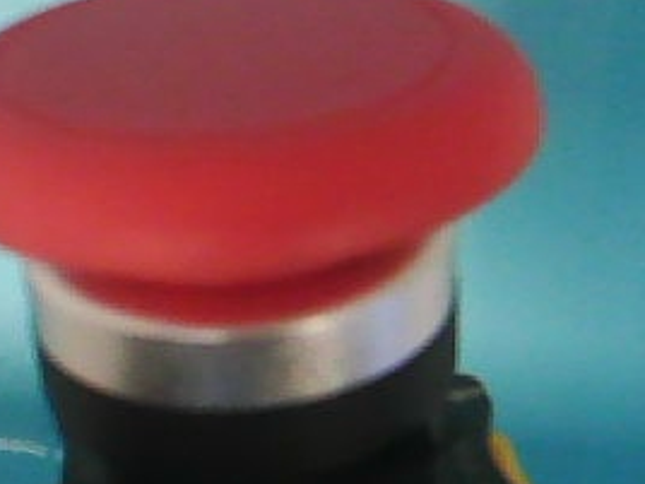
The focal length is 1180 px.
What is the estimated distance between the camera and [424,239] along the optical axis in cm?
8.1

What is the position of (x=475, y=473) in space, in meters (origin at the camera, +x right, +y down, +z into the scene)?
(0.012, 0.019, 0.096)

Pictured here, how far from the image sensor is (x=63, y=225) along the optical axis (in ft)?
0.23

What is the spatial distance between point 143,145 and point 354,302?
0.056 feet

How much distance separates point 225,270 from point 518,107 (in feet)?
0.24

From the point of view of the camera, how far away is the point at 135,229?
0.07 m

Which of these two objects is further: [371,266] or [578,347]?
[578,347]

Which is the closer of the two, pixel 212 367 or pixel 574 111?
pixel 212 367

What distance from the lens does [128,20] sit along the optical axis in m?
0.09

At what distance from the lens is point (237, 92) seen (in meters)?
0.08

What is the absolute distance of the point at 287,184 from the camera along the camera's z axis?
0.230 feet

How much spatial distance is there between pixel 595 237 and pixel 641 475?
57 mm

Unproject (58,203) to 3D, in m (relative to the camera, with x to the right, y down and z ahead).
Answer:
(-0.016, -0.002, 0.070)

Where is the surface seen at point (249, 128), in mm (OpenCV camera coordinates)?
(-4, -7, 72)

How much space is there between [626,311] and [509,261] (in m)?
0.03

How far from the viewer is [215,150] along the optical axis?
7.1cm

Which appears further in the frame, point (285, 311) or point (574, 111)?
point (574, 111)

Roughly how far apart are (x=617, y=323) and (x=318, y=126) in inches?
8.76

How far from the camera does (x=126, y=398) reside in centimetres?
7.8

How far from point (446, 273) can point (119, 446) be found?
0.03 metres

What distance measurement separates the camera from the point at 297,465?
0.08 metres
